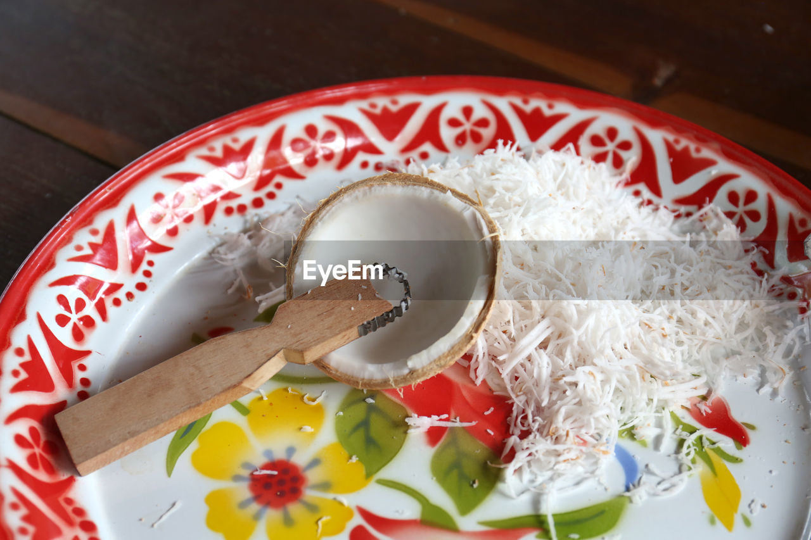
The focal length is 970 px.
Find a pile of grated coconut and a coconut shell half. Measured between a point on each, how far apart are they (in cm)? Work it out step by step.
Pile of grated coconut: at (611, 309), depth ~ 45.9 cm
Coconut shell half: at (415, 250), depth ~ 47.9 cm
Gap in the image plane ~ 9.7 cm
Depth gap = 47.9 - 45.9 = 2.0 cm
Total distance = sqrt(gap in the image plane**2 + depth gap**2) = sqrt(9.7**2 + 2.0**2) = 9.9 cm
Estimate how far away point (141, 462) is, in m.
0.43
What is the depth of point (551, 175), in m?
0.52
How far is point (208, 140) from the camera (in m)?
0.53
